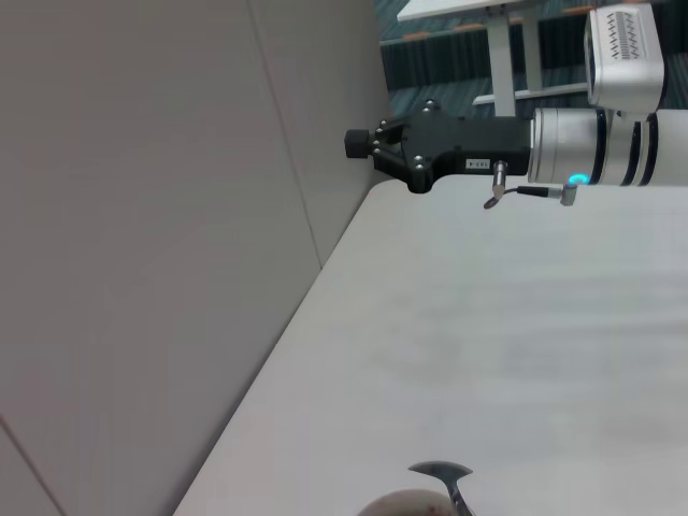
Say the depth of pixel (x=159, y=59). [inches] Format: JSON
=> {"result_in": 20.1}
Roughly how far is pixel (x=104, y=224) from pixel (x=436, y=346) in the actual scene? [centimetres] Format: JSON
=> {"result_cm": 30.4}
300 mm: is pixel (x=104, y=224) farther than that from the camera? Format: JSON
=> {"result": true}
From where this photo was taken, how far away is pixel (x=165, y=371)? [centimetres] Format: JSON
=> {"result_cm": 50.9}
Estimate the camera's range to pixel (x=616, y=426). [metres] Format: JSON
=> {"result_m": 0.471}
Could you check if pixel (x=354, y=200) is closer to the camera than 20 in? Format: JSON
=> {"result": false}
